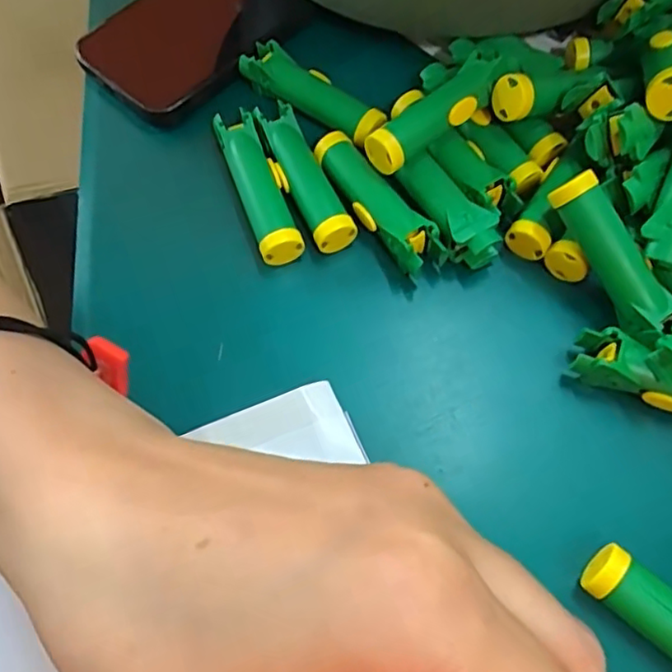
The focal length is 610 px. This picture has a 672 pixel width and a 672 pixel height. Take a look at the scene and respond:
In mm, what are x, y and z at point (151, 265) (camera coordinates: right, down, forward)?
(-86, -33, 285)

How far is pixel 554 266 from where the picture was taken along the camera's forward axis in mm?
271

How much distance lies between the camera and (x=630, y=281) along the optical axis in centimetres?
25.1

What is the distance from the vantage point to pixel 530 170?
0.917 feet

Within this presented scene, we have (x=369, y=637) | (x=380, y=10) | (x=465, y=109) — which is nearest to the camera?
(x=369, y=637)

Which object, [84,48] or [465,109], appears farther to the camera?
[84,48]

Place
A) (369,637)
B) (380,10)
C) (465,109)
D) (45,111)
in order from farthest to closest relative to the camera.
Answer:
1. (45,111)
2. (380,10)
3. (465,109)
4. (369,637)

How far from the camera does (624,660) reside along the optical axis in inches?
8.57

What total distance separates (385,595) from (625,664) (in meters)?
0.167

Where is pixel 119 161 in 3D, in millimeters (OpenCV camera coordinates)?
(-108, -87, 304)

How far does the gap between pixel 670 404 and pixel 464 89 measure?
0.527ft

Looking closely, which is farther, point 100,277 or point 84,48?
point 84,48

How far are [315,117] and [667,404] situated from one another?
0.209m

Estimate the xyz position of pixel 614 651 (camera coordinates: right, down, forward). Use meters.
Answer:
(0.100, 0.113, 0.219)

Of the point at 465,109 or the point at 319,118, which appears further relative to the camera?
the point at 319,118

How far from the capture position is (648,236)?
24.6 cm

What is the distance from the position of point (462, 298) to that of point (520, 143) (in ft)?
0.268

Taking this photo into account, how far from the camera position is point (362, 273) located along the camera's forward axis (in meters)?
0.281

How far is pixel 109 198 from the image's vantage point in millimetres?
296

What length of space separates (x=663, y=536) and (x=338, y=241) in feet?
0.602

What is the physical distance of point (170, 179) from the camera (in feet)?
0.978

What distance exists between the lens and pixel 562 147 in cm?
28.3

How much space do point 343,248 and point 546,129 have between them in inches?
4.39
